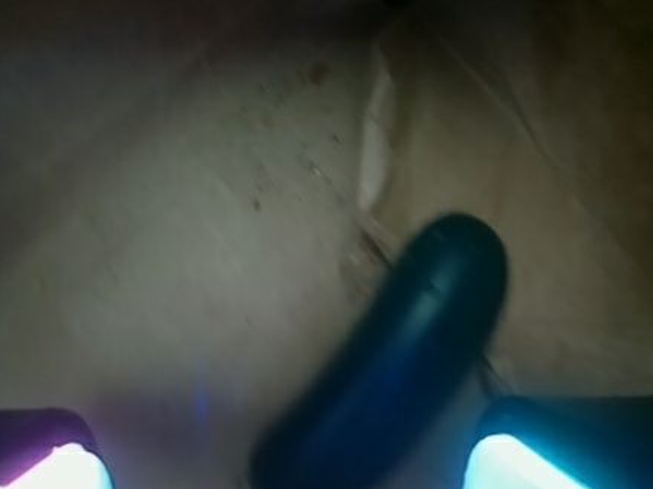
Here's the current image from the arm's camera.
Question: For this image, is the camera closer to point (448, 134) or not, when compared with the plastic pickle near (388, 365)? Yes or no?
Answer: No

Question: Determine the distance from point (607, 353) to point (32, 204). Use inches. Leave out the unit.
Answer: 5.6

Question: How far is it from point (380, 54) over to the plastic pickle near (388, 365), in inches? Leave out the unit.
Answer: 2.9

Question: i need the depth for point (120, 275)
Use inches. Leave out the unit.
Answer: 4.2

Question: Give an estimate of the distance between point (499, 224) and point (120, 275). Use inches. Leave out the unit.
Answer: 3.6

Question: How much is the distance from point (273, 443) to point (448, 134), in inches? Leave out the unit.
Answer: 3.2

